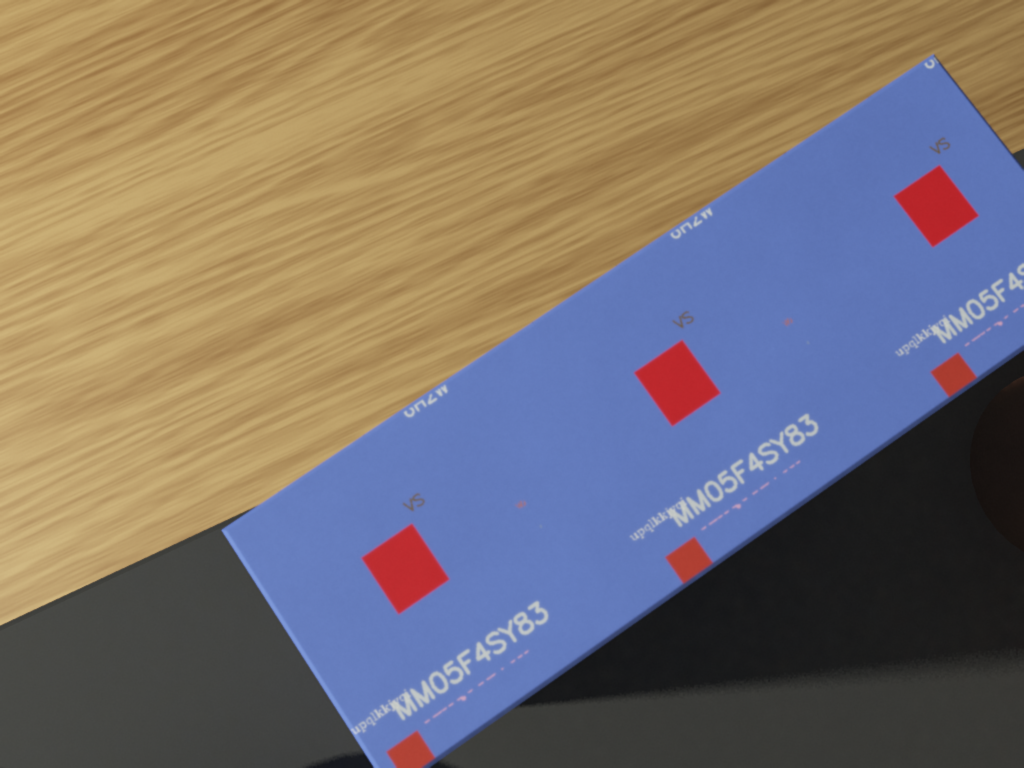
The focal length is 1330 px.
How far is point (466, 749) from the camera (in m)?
0.423
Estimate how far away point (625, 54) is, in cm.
136.3
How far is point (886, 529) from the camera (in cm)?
43.5
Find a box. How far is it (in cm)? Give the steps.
Location: (650, 423)
Edges: (580, 290), (749, 542)
Size in pixels = sqrt((749 - 580)^2 + (542 - 290)^2) = 303 px
Real size ≈ 5.4 cm
Distance = focal length * real size / size in pixels = 1330 * 5.4 / 303 = 23.7 cm
